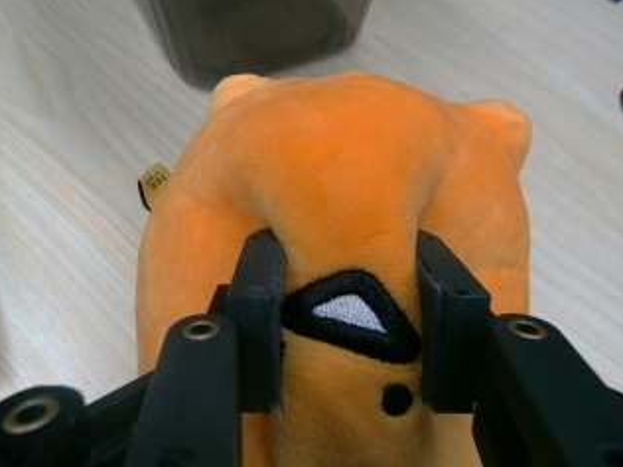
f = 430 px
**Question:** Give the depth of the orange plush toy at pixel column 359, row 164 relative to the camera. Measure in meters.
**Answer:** 0.086 meters

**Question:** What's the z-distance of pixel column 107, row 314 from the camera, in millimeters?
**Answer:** 192 millimeters

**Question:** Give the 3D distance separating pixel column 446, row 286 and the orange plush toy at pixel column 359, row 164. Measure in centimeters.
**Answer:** 2.9 centimeters

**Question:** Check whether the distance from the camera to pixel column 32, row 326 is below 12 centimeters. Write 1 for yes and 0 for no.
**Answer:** 0

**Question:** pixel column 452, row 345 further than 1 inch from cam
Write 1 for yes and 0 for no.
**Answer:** 1

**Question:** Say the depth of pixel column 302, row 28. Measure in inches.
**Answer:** 9.8 inches

